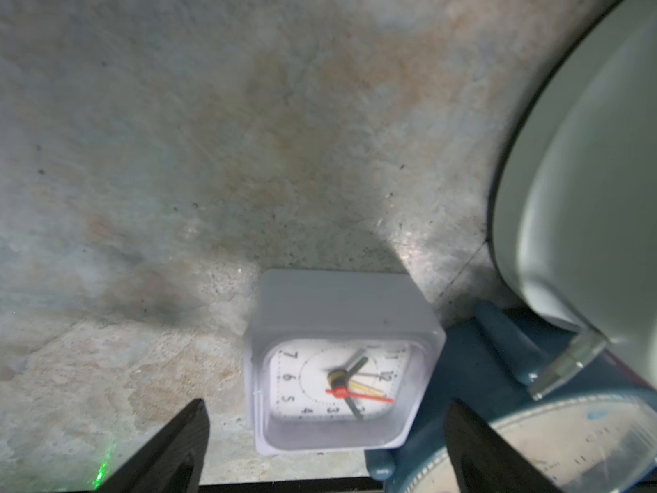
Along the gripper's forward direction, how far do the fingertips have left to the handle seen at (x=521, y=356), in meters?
0.008 meters.
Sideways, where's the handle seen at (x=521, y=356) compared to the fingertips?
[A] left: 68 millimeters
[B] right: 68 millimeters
B
